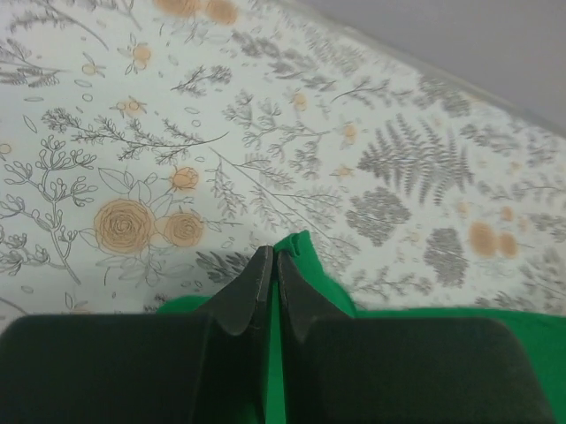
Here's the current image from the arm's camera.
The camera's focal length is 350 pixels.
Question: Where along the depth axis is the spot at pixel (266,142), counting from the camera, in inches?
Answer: 11.8 in

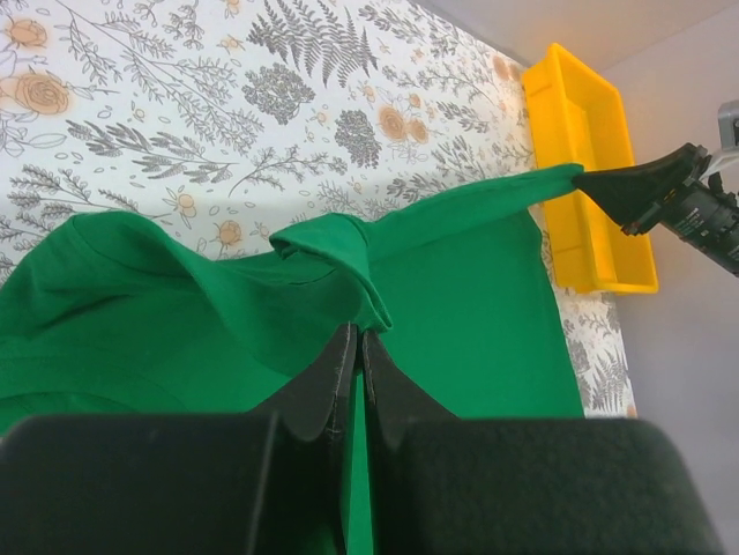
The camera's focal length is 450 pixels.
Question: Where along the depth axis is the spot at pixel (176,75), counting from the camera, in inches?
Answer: 13.3 in

